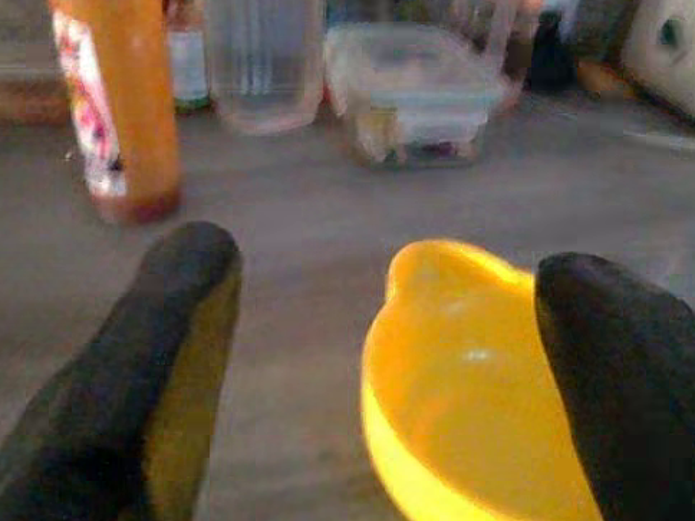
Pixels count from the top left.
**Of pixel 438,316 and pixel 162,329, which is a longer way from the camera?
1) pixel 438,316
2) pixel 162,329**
1)

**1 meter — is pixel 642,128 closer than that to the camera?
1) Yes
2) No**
1)

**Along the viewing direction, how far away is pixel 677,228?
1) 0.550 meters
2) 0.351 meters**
2)

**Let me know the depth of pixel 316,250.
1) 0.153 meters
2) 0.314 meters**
2)

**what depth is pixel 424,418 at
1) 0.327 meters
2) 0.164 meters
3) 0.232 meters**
3)

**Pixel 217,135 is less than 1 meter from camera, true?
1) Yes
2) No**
1)

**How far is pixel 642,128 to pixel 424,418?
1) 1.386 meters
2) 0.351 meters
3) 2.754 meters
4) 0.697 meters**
2)

